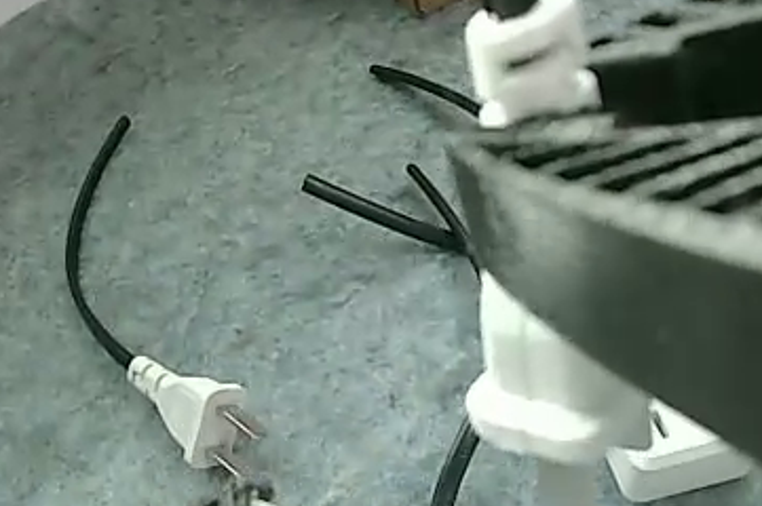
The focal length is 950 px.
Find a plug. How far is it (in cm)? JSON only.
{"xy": [205, 416], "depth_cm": 24.9}
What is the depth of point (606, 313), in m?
0.062
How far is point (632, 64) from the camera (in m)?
0.078
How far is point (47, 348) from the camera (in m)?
0.304
